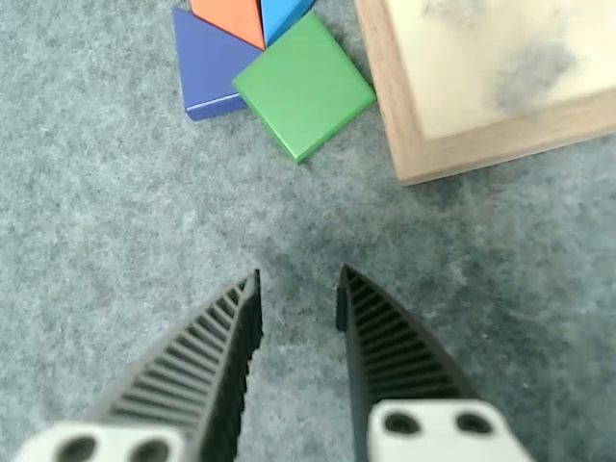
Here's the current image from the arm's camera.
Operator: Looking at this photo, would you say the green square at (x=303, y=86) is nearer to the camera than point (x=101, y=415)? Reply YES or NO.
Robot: NO.
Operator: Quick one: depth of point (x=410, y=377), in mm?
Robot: Roughly 87 mm from the viewpoint.
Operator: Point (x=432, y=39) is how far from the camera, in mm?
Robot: I'd estimate 143 mm.
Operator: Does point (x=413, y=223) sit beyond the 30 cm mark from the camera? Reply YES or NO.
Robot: NO.
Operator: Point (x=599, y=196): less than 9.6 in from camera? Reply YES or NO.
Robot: YES.
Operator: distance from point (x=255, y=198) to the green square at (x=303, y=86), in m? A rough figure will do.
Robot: It's about 0.04 m.
